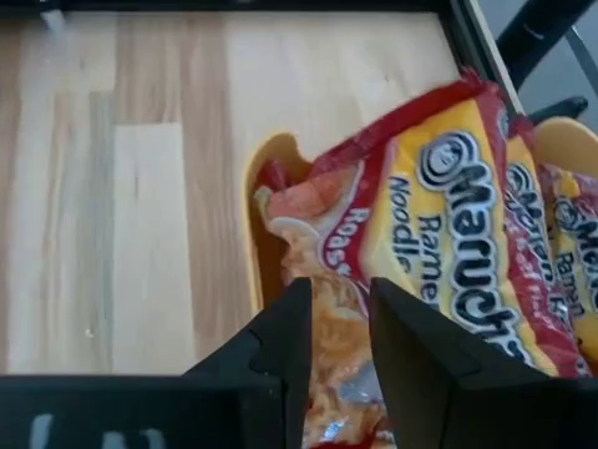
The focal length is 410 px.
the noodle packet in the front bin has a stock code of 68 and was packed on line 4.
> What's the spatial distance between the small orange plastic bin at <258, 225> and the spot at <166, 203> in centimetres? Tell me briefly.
About 10.3 centimeters.
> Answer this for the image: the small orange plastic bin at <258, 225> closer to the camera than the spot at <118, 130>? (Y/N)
Y
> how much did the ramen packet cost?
can't tell from the photo
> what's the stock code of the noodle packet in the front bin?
the noodle packet's stock code is 68.
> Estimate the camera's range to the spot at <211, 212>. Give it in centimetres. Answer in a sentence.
The depth is 25.7 centimeters.
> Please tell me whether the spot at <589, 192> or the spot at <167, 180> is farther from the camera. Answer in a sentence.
The spot at <167, 180> is the farther one.
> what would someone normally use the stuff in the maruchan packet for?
it's normally cooked in hot water and eaten as a noodle meal.
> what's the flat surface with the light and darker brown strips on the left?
a wooden tabletop
